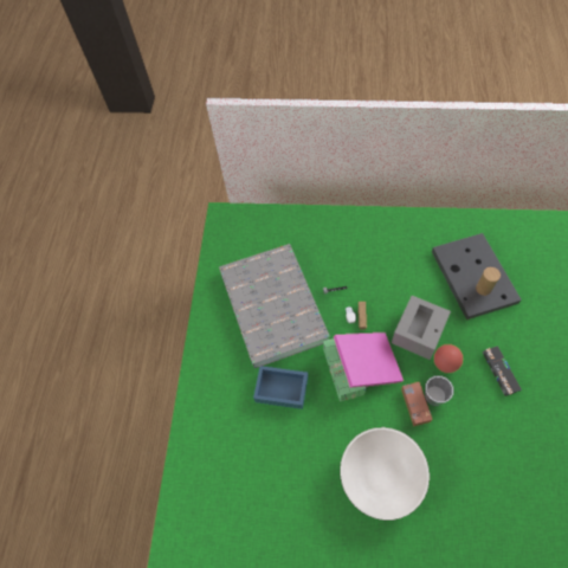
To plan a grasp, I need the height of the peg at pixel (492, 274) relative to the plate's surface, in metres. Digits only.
0.064

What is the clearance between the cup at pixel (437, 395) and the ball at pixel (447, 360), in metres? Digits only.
0.023

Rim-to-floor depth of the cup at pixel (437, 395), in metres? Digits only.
0.042

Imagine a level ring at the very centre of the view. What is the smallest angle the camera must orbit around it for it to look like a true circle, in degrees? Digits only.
29

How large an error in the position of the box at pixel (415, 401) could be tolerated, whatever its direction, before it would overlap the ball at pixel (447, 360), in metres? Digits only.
0.050

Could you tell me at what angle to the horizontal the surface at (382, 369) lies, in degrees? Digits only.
28

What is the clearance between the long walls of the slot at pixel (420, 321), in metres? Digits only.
0.032

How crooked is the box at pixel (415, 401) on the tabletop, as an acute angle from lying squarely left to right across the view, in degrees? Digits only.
78

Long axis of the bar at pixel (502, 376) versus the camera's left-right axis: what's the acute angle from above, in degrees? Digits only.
73

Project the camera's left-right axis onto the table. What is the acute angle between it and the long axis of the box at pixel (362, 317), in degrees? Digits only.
88

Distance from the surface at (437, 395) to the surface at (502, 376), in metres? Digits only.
0.138

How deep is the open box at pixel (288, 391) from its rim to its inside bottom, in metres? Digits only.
0.023

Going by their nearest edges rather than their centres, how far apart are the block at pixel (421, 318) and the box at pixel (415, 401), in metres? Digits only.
0.063

